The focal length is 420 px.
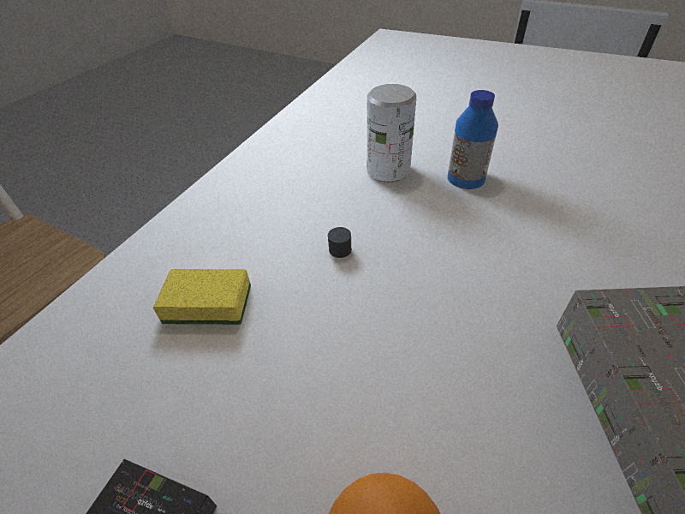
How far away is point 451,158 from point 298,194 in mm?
224

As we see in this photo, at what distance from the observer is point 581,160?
646mm

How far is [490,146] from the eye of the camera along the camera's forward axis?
1.851 ft

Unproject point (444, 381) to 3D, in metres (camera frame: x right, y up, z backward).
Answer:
(0.096, -0.117, -0.397)

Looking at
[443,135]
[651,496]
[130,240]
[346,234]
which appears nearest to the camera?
[651,496]

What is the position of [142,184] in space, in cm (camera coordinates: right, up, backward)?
(-105.2, 38.1, -222.4)

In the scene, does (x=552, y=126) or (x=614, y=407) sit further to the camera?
(x=552, y=126)

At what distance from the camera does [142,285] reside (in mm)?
499

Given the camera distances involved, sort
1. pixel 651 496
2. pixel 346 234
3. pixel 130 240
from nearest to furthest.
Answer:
pixel 651 496
pixel 346 234
pixel 130 240

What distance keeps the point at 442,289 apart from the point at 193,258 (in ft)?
0.999

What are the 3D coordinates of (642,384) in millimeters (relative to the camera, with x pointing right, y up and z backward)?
(232, -98, -326)

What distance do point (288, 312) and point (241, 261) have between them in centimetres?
10.3

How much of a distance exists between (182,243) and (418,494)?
41.3cm

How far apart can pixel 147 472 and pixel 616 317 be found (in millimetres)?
407

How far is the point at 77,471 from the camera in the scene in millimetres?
353

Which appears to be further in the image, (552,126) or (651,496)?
(552,126)

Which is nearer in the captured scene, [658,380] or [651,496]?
[651,496]

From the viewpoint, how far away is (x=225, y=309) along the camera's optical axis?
0.435m

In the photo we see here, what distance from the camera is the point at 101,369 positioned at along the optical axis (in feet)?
1.381

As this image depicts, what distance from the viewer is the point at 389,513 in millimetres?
256

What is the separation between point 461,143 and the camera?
1.853ft

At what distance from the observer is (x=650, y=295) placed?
1.268ft

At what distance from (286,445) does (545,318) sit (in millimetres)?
291
